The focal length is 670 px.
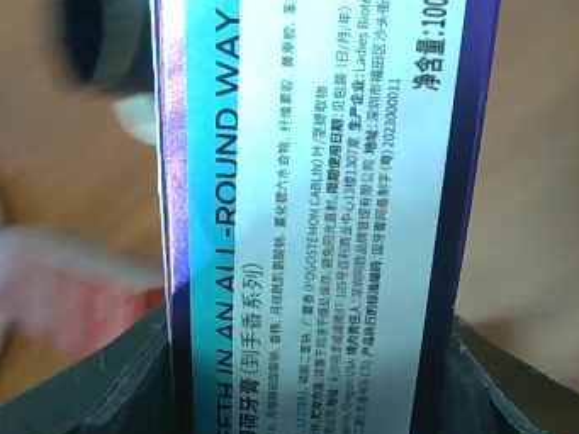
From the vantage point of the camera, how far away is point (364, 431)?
110 mm

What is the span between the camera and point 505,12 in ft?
0.805

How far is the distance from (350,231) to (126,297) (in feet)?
0.903

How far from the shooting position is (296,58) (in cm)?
9.1

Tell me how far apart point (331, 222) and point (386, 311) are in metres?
0.017

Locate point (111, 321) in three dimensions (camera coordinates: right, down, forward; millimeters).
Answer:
(-96, 56, 363)

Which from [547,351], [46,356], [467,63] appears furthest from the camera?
[46,356]

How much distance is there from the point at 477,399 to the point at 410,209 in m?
0.028

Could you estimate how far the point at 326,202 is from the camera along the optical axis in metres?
0.098

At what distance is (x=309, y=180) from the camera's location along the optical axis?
0.097 meters

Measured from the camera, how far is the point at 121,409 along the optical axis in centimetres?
8.3

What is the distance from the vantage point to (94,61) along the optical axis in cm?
31.6

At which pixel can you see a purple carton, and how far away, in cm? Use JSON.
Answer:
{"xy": [331, 146], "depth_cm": 9.5}

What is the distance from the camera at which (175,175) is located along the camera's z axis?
0.319 ft

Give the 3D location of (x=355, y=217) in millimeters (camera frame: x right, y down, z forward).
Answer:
(10, 0, 98)

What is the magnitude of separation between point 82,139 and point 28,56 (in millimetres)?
95

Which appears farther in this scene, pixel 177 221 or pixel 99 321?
pixel 99 321

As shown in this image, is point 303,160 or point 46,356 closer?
point 303,160
